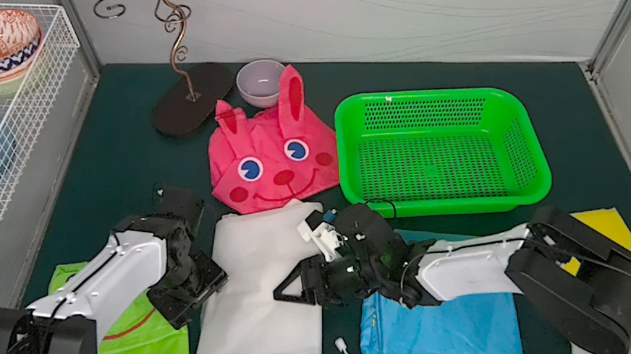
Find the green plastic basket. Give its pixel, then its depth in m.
(440, 149), 1.088 m
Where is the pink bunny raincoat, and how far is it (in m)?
(264, 154), 1.054 m
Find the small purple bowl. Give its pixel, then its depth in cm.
(257, 76), 114.5 cm
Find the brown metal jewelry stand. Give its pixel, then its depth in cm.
(199, 90), 116.3 cm
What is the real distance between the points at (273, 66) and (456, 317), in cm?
62.9
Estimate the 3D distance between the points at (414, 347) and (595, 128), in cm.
65.3
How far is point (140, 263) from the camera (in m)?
0.581
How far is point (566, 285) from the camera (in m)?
0.495
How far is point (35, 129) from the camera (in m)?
0.709
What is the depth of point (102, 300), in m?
0.499
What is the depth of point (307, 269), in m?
0.793
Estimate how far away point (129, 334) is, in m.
0.830
